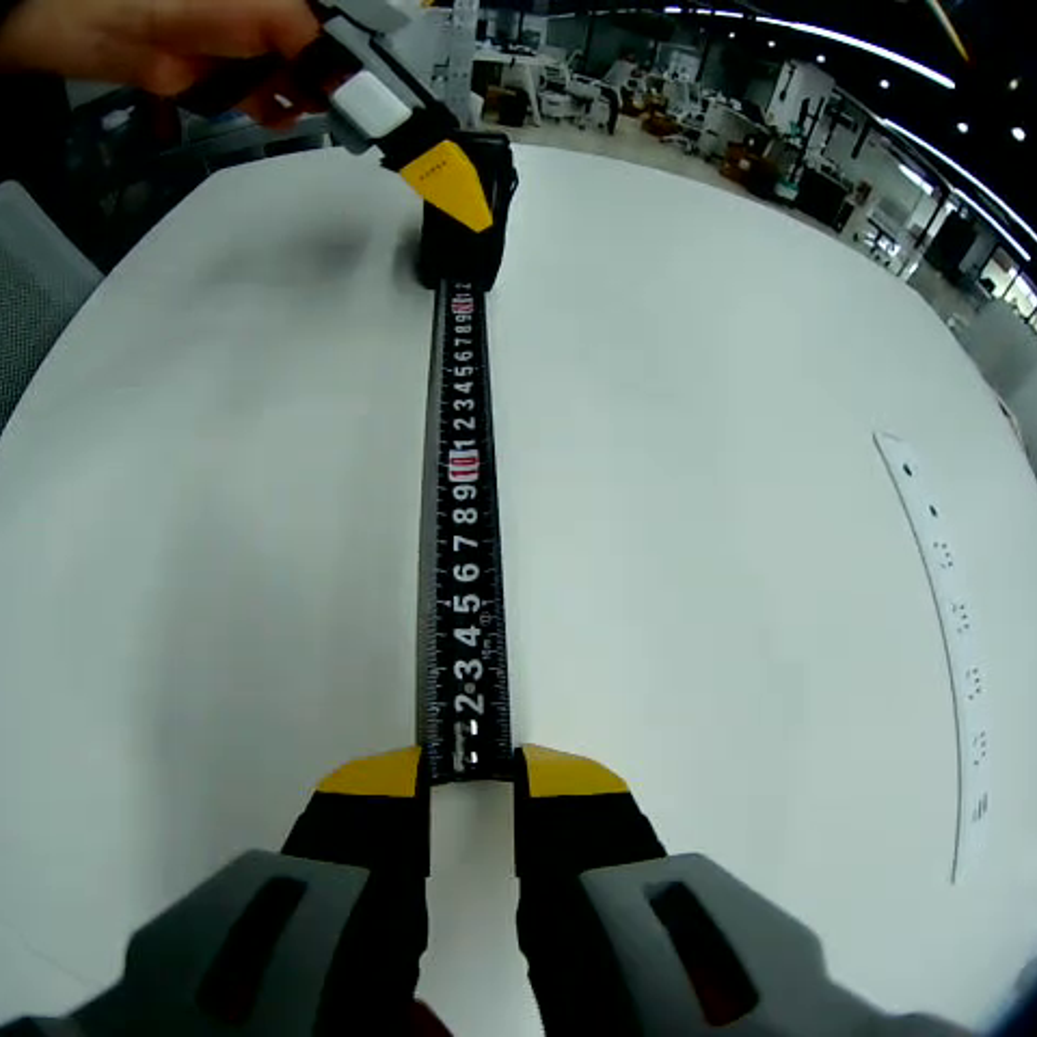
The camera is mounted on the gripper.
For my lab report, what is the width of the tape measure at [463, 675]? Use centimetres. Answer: 2.3
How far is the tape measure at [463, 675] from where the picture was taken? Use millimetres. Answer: 121
